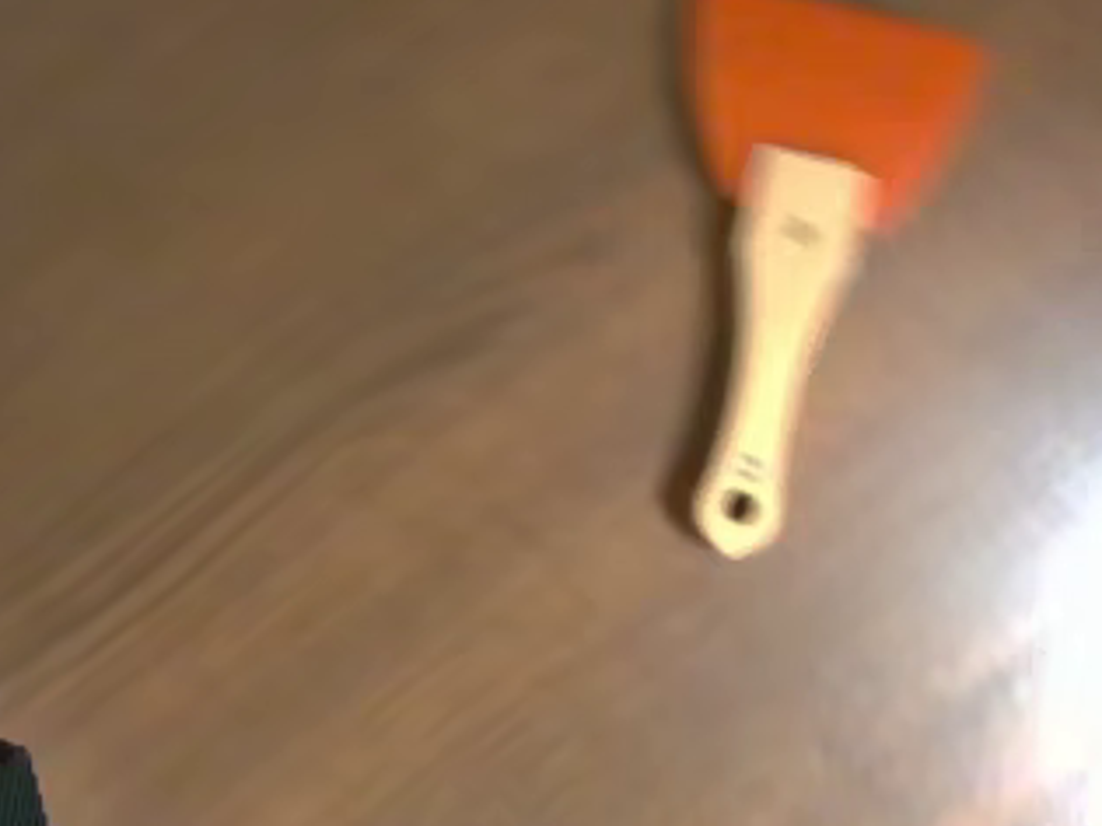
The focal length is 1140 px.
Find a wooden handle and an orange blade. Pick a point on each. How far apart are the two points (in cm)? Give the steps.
Wooden handle: pixel (806, 211), depth ~ 36.0 cm
Orange blade: pixel (830, 78), depth ~ 36.9 cm
Difference in the image plane ~ 4.6 cm
Depth difference = 36.9 - 36.0 = 0.9 cm
Total distance = sqrt(difference in the image plane**2 + depth difference**2) = sqrt(4.6**2 + 0.9**2) = 4.7 cm
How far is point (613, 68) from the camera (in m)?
0.375
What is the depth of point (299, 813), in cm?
37.3
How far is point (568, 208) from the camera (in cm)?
37.4
